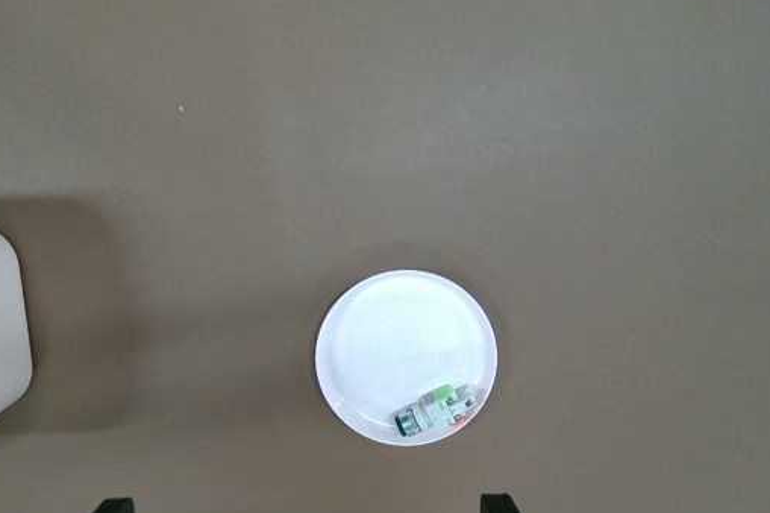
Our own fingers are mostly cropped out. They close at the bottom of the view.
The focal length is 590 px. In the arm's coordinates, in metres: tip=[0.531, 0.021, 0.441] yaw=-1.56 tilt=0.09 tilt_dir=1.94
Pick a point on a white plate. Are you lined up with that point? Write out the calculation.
White plate: at (406, 333)
Going straight down, the gripper lands at: (367, 289)
Offset right in the picture ≈ 0.041 m
Offset up in the picture ≈ -0.046 m
Picture right, in the arm's axes = (cos(yaw), sin(yaw)) = (cos(-1.56), sin(-1.56)) = (0.011, -1.000)
Picture up, in the arm's axes = (-sin(yaw), cos(yaw)) = (1.000, 0.011)
Move = offset right * picture right + offset up * picture up = 0.041 * (0.011, -1.000) + (-0.046) * (1.000, 0.011) = (-0.046, -0.042) m
Goal = tip + move = (0.531, 0.021) + (-0.046, -0.042) = (0.485, -0.021) m
Distance to move = sqrt((-0.046)^2 + (-0.042)^2) = 0.062 m
Lined up (within 0.02 m)? 0.062 >= 0.02, so no
